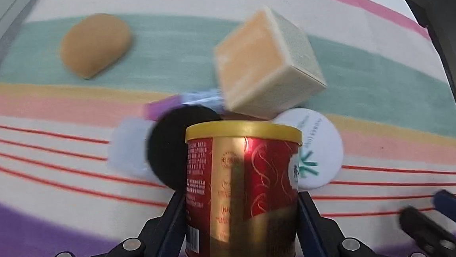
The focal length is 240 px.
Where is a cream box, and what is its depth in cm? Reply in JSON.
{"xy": [269, 66], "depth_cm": 12.4}
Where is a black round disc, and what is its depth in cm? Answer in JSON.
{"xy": [170, 142], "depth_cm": 12.8}
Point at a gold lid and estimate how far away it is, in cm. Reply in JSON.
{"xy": [244, 131], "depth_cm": 9.4}
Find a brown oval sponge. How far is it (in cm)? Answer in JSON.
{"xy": [95, 45], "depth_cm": 16.5}
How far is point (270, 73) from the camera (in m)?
0.12
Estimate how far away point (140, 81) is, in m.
0.17
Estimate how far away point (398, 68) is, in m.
0.23
